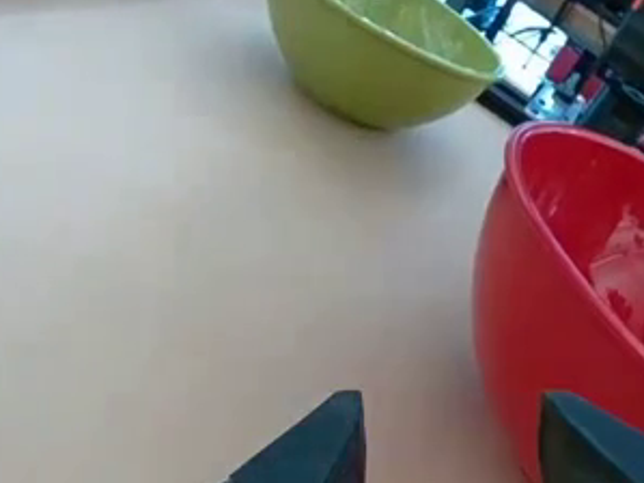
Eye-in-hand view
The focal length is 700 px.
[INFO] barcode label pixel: Not found
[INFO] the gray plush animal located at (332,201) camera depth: Not in frame
